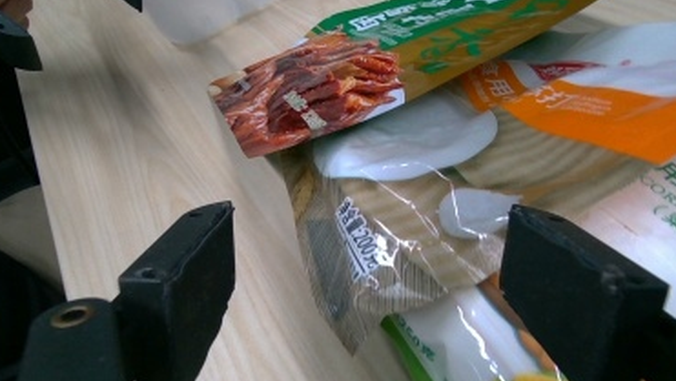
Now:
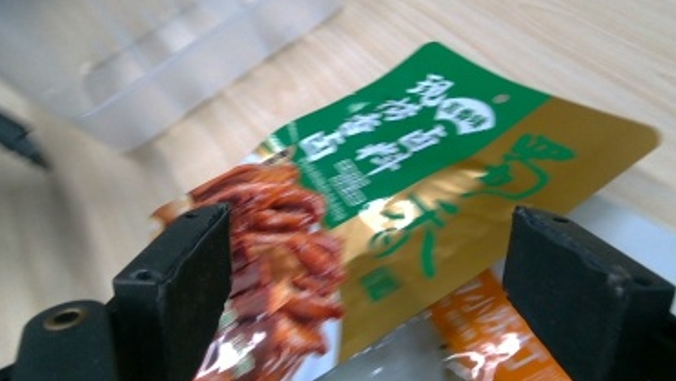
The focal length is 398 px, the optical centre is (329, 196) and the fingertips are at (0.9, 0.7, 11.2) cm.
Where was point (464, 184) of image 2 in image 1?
[497, 19]
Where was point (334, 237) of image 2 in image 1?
[389, 54]
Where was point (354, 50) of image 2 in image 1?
out of view
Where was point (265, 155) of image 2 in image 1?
[315, 35]
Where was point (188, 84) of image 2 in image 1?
out of view
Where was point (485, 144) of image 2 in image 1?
[511, 2]
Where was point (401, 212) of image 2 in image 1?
[446, 37]
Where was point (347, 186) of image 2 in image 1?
[395, 32]
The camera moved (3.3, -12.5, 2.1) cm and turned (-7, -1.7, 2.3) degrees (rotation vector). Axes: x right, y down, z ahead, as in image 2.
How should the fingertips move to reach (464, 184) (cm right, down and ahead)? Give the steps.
In image 1: (497, 19)
Lens distortion: small
With the camera's turn undone = (497, 19) rotated by (7, 1.7, -2.3) degrees = (514, -53)
Shift in y = -53 - 184 = -237 px
Pixels from centre = -53 - 196 = -249 px
Depth = (focal length * move down - pixels from centre * move ahead) / shift = (398 * (-12.5) - (-249) * 2.1) / (-237) = (-4975 - (-522.9)) / (-237) = -4452.1 / (-237) = 18.8 cm
Right of the camera = (x - centre x) * depth / focal length = (464 - 329) * 18.8 / 398 = 6.4 cm
Down from the camera = (y - centre y) * depth / focal length = (184 - 196) * 18.8 / 398 = -0.6 cm
From the fingertips = (right, down, depth) - fingertips = (6.4, -0.6, 18.8) - (0.9, 0.7, 11.2) = (5.5, -1.3, 7.6) cm
If I closed now, would that point be between the fingertips? no
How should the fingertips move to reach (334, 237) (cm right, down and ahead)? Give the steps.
In image 1: (389, 54)
Lens distortion: small
With the camera's turn undone = (389, 54) rotated by (7, 1.7, -2.3) degrees = (398, -7)
Shift in y = -7 - 237 = -244 px
Pixels from centre = -7 - 196 = -203 px
Depth = (focal length * move down - pixels from centre * move ahead) / shift = (398 * (-12.5) - (-203) * 2.1) / (-244) = (-4975 - (-426.3)) / (-244) = -4548.7 / (-244) = 18.6 cm
Right of the camera = (x - centre x) * depth / focal length = (334 - 329) * 18.6 / 398 = 0.2 cm
Down from the camera = (y - centre y) * depth / focal length = (237 - 196) * 18.6 / 398 = 1.9 cm
From the fingertips = (right, down, depth) - fingertips = (0.2, 1.9, 18.6) - (0.9, 0.7, 11.2) = (-0.7, 1.2, 7.4) cm
If I closed now, would that point be between the fingertips? no
